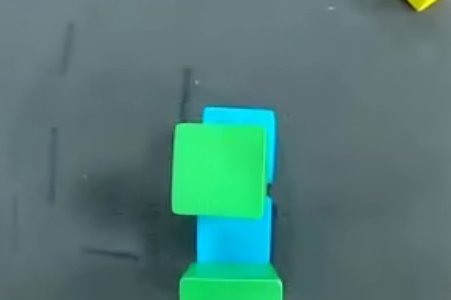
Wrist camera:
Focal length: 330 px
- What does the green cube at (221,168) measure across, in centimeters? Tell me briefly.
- The green cube at (221,168) is roughly 3.0 cm across.
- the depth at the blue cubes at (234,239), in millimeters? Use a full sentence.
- The camera sees the blue cubes at (234,239) at a depth of 134 mm.
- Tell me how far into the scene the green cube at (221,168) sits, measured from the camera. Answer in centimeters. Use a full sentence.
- Looking through the camera, the green cube at (221,168) is about 10.4 cm away.
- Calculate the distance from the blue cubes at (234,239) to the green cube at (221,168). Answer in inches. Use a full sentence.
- Taking depth into account, the blue cubes at (234,239) and the green cube at (221,168) are 1.6 in apart.
